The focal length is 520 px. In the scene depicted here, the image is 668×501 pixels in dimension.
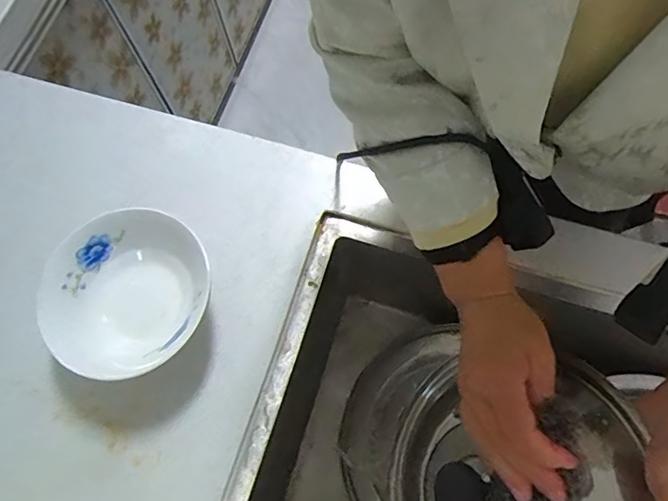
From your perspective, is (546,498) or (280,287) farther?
(280,287)

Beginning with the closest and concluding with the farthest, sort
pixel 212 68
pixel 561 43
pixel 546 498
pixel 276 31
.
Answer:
pixel 561 43
pixel 546 498
pixel 212 68
pixel 276 31

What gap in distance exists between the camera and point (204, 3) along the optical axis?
1.233 meters

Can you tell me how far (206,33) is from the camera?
1.291 m

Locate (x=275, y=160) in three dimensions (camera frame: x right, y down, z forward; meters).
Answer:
(-0.066, -0.102, 0.585)

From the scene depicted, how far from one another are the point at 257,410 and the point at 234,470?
0.186ft

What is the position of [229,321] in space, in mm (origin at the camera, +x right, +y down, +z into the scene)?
(-106, 73, 527)

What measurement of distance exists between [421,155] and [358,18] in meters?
0.109

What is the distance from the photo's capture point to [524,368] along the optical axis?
1.218 ft

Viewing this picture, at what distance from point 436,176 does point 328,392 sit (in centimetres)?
42.8

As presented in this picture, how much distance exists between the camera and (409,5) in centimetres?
25.9

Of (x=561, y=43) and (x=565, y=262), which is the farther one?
(x=565, y=262)

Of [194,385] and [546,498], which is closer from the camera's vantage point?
[546,498]

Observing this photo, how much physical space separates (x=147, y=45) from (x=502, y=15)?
1010 mm

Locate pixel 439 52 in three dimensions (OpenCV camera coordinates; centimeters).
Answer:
(6.0, -11.2, 29.3)

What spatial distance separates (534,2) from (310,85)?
1.367 m

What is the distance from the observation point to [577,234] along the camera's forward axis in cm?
55.8

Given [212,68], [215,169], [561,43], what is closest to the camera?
[561,43]

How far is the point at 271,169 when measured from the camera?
1.919 feet

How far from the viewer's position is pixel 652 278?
1.174ft

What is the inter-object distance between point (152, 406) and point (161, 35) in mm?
879

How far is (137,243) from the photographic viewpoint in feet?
1.688

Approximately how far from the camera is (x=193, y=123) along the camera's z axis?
1.953 feet
